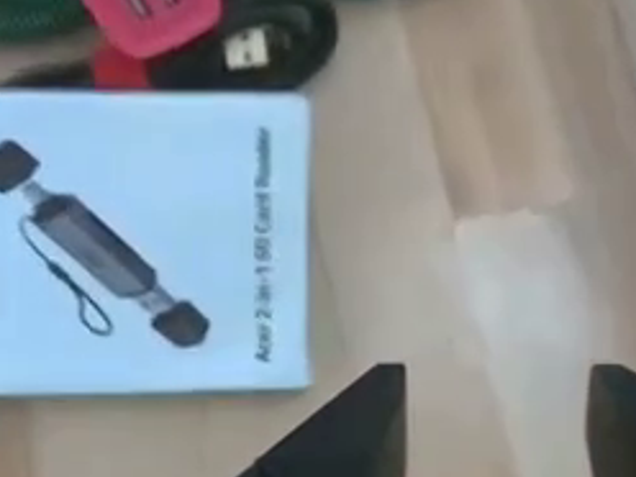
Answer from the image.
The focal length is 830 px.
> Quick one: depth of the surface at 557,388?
It's about 26.0 cm away.
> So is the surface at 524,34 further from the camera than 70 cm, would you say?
Nope.
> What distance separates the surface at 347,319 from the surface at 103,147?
Roughly 8.9 cm.
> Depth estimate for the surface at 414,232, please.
About 27.3 cm from the camera.
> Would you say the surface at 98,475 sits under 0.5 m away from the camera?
Yep.
